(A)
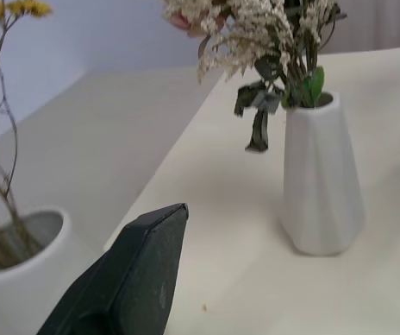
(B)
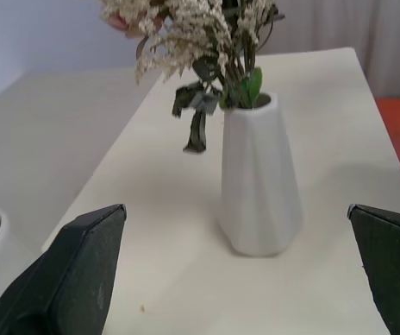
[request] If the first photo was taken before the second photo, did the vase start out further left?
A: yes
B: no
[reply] B: no
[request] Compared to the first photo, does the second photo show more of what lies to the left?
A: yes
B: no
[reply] B: no
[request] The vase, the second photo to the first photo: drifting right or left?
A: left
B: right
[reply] B: right
